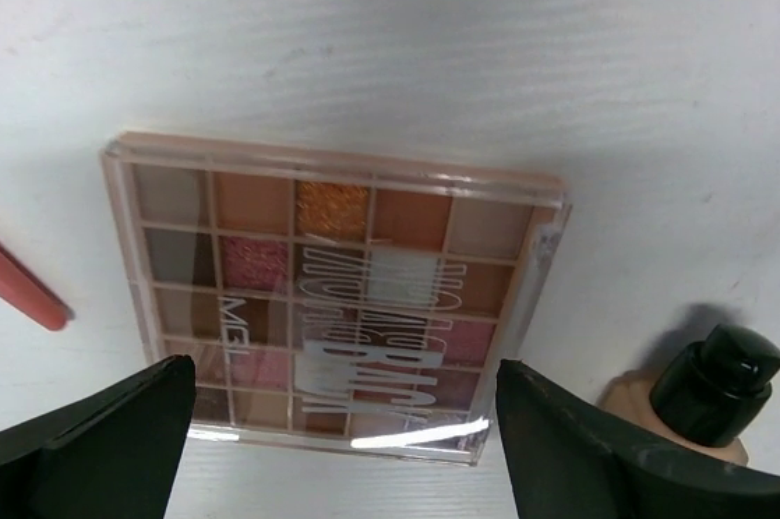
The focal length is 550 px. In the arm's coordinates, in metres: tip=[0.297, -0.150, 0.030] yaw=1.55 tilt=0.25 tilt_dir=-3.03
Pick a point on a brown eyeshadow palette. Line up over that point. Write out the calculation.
Brown eyeshadow palette: pixel (346, 296)
Spot straight below the gripper: (344, 345)
Gap right in the image ≈ 0.001 m
Gap up in the image ≈ 0.017 m
Image right, in the arm's axes = (cos(yaw), sin(yaw)) = (cos(1.55), sin(1.55)) = (0.021, 1.000)
Image up, in the arm's axes = (-sin(yaw), cos(yaw)) = (-1.000, 0.021)
Move = gap right · image right + gap up · image up = 0.001 · (0.021, 1.000) + 0.017 · (-1.000, 0.021) = (-0.017, 0.001) m
Goal = tip + move = (0.297, -0.150) + (-0.017, 0.001) = (0.280, -0.149) m
Distance to move = √((-0.017)² + 0.001²) = 0.017 m
Lined up before the move (within 0.02 m)? 0.017 < 0.02, so yes
